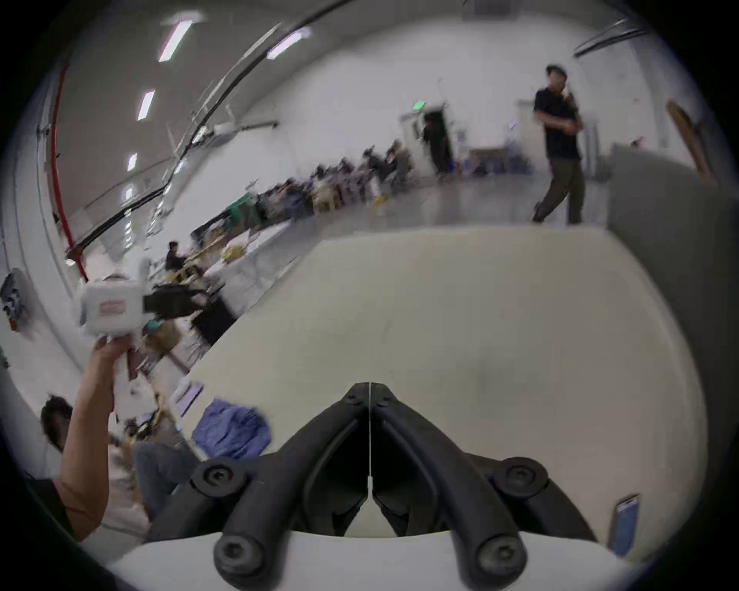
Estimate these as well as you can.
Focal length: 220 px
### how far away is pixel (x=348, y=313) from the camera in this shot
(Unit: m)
Approx. 0.821 metres.

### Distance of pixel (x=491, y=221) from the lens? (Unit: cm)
Approx. 239.5 centimetres.

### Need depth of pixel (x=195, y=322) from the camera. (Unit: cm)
Approx. 151.7 centimetres.

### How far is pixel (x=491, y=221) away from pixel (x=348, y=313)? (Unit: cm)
Approx. 247.3 centimetres.

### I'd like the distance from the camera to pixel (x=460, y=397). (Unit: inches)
Approx. 17.3 inches.

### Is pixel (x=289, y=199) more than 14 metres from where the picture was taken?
No.

